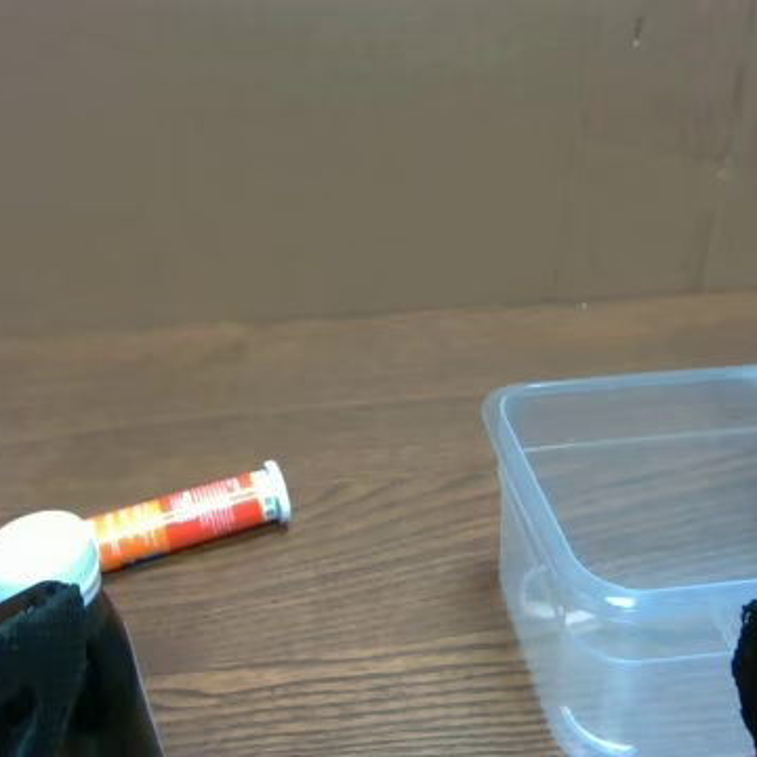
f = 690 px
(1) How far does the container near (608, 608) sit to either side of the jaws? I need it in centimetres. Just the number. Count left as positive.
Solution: -5.9
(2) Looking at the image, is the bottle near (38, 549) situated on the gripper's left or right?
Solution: left
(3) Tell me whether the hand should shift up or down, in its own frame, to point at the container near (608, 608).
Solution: down
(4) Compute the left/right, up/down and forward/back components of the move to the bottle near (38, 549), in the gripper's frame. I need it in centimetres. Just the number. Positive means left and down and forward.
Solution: [10.6, 5.8, 8.4]
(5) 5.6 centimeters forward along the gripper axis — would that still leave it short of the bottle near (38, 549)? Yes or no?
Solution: yes
